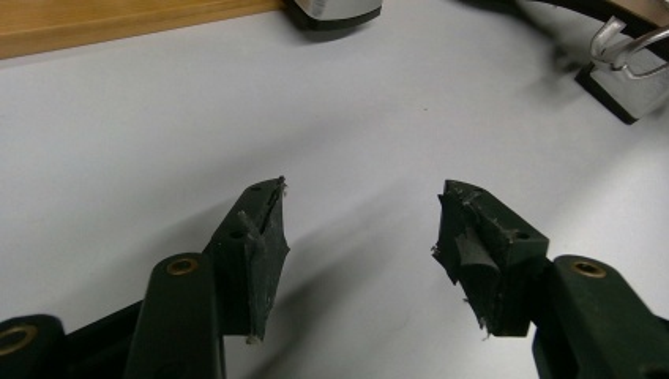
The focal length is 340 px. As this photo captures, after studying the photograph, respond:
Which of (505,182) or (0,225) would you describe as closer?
(0,225)

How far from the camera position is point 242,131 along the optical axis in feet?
0.467

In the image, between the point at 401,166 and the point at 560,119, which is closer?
the point at 401,166

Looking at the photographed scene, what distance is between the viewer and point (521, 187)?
179 millimetres

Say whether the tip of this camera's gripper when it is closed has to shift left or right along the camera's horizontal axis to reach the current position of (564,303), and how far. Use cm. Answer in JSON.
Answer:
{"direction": "right", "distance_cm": 3.1}

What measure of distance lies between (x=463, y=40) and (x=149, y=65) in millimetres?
189

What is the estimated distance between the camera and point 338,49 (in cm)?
18.4

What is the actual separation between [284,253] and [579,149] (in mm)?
198

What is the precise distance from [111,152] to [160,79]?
0.039 m

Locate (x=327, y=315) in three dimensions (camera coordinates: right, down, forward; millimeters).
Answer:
(-3, 44, 120)

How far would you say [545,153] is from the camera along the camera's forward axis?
7.80 inches

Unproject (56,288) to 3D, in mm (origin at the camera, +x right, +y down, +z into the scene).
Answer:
(-81, 29, 99)

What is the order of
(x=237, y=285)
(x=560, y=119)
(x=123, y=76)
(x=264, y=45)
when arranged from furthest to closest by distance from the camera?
(x=560, y=119)
(x=264, y=45)
(x=123, y=76)
(x=237, y=285)

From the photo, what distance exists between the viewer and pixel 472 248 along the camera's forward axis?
0.078 meters

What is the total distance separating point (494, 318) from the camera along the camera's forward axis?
7.4 cm

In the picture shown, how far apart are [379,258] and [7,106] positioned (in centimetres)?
14.3

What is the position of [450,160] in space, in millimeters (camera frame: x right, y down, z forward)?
(58, -15, 172)

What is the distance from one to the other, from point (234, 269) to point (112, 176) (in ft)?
0.251

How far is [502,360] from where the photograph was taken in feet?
0.433

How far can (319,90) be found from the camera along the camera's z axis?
0.166 metres

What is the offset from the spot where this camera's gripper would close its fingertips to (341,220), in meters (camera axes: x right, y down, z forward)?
(-0.007, 0.005, 0.024)

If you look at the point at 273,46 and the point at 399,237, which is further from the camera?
the point at 273,46

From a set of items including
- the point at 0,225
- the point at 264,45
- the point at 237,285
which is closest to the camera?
the point at 237,285

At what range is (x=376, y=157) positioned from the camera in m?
0.158

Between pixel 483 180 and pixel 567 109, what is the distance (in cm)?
10.8

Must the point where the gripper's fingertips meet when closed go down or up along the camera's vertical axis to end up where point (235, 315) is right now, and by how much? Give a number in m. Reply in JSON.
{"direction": "down", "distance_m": 0.019}

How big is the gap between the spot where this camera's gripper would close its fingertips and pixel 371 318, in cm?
4.0
